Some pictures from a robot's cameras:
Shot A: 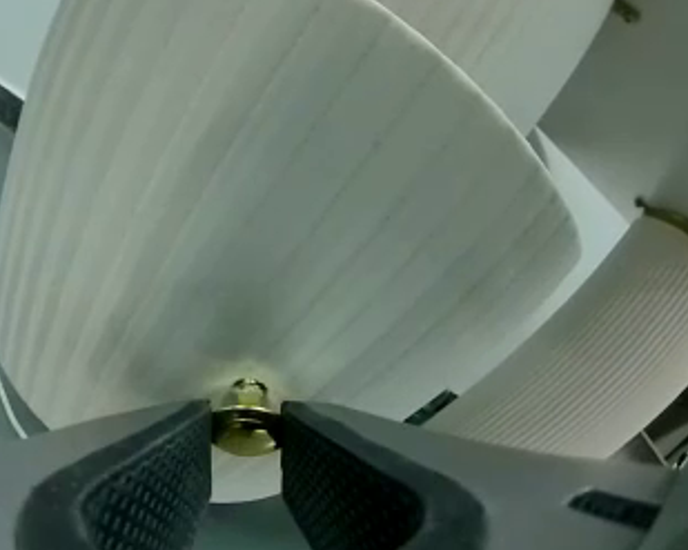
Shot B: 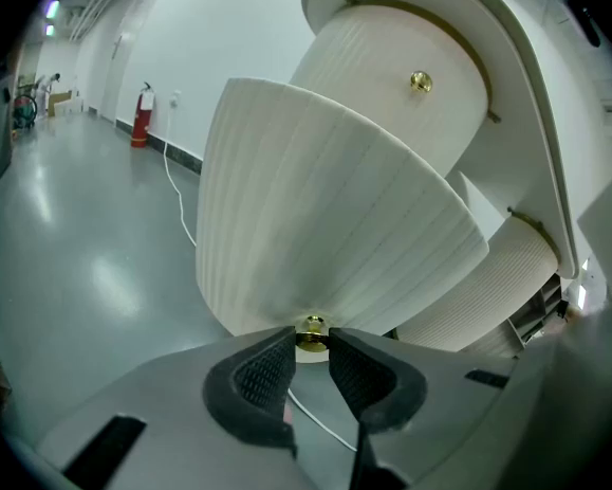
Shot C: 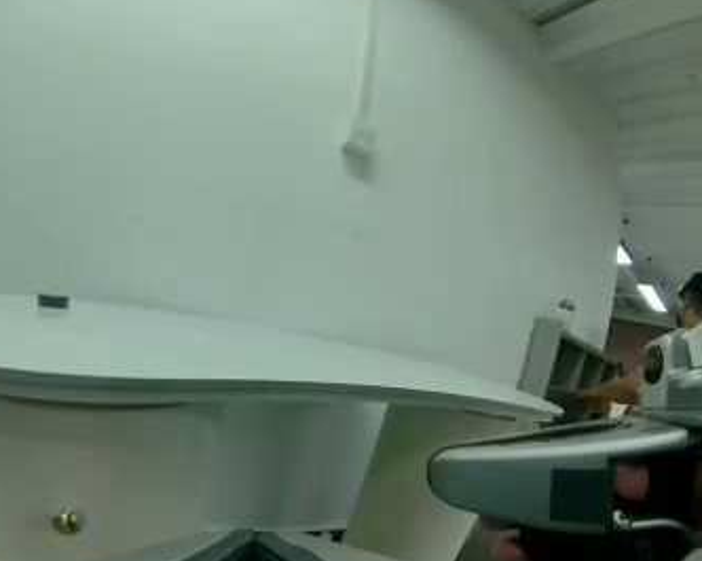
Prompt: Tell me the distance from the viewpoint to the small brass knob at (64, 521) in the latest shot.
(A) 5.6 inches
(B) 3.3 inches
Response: (A)

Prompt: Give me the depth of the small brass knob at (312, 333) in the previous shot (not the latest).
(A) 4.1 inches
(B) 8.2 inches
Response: (A)

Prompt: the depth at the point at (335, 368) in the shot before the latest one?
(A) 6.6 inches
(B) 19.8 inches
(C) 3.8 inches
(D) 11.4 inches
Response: (C)

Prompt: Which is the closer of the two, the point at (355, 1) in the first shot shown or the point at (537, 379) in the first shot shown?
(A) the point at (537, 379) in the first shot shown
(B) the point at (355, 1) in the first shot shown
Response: (B)

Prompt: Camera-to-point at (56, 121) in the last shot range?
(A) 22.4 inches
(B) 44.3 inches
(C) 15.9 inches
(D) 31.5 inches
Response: (A)

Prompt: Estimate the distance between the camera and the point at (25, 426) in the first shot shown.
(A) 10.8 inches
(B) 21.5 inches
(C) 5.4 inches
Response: (A)

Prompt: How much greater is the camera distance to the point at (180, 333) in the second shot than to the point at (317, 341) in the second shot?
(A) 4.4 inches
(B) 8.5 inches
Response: (B)

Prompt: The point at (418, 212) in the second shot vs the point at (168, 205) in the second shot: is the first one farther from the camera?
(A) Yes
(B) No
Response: (B)

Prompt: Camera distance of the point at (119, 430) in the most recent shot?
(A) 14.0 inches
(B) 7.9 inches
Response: (B)

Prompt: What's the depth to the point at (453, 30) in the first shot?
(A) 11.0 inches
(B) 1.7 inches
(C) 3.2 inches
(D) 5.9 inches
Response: (D)

